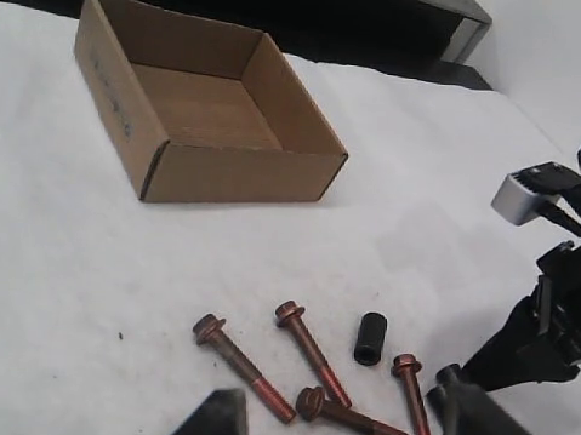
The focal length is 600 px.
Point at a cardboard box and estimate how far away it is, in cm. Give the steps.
Location: (211, 120)
Edges: (94, 101), (314, 101)
Size in pixels = 314 - 94 = 220 px
Physical size ≈ 15.8 cm
Distance = focal length * physical size / size in pixels = 600 * 15.8 / 220 = 43.1 cm
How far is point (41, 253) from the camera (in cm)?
31.8
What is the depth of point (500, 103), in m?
0.84
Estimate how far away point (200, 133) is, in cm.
45.2
